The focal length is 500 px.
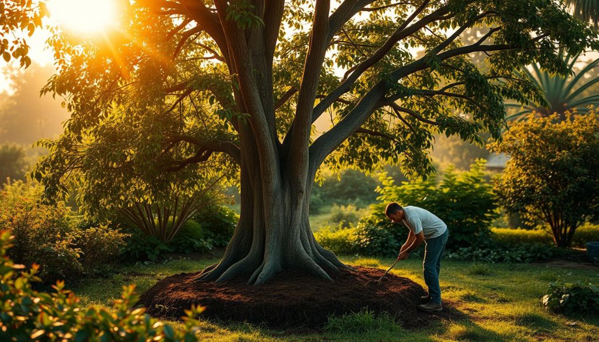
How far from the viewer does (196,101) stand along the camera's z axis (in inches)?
445

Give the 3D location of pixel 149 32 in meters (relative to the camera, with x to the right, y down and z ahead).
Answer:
(-2.69, -2.49, 9.04)

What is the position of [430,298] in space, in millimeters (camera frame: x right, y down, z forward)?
(2002, 1953, 7715)

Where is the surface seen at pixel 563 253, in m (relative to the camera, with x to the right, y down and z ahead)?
(6.91, 2.16, 13.18)

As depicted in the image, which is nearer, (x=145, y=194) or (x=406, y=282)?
(x=406, y=282)

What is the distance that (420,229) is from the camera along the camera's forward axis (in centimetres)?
729

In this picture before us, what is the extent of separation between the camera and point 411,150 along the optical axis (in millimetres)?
10594

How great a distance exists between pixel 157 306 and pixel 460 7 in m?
6.52

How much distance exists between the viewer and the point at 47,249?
29.2ft

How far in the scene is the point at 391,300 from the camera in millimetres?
7125

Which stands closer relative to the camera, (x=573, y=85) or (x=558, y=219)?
(x=558, y=219)

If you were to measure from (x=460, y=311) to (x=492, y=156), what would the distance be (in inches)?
1203

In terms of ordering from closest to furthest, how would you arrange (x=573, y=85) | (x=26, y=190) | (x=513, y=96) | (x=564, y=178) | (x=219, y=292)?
(x=219, y=292) → (x=513, y=96) → (x=564, y=178) → (x=26, y=190) → (x=573, y=85)

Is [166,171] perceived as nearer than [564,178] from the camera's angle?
Yes

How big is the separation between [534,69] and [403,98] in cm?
2014

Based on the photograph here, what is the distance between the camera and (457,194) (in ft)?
48.9

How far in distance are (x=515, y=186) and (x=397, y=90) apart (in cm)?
724

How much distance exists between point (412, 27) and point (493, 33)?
201cm

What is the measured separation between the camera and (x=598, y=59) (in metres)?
24.7

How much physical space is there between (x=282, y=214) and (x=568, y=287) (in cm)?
454

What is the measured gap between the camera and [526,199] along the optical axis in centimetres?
1374

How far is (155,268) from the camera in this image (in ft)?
39.4

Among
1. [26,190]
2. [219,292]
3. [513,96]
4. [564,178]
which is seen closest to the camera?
[219,292]
